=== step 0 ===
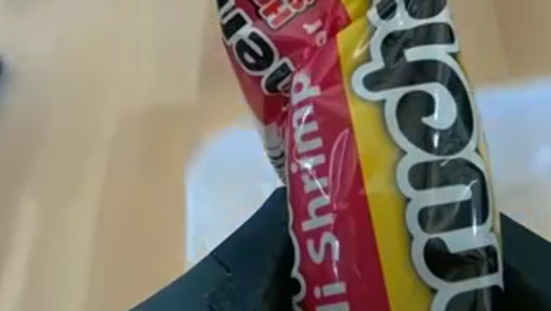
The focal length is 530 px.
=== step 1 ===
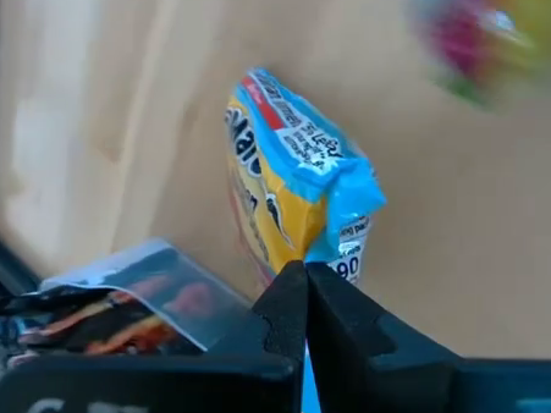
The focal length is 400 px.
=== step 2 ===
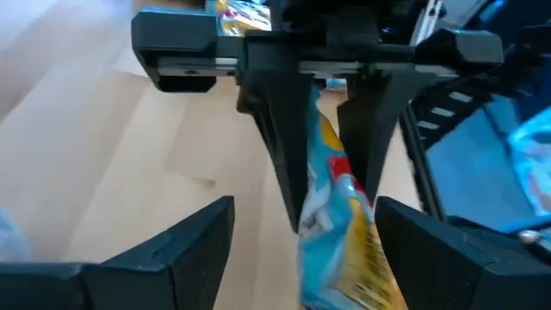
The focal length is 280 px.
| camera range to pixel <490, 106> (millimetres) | 2230 |
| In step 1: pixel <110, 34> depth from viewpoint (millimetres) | 247 |
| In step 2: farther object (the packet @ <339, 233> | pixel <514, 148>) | pixel <514, 148> |
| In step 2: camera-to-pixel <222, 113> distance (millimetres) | 314 |
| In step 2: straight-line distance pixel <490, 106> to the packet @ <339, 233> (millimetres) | 2754 |
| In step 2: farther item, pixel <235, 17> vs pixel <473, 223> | pixel <473, 223> |
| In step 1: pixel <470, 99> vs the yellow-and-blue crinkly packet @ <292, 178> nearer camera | yellow-and-blue crinkly packet @ <292, 178> |
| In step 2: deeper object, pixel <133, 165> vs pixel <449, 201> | pixel <449, 201> |
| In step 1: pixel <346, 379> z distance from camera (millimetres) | 67 |
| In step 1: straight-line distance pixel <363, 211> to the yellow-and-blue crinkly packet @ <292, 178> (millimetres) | 24 |
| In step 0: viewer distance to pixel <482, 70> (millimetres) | 312 |
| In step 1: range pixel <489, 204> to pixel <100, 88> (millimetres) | 247 |
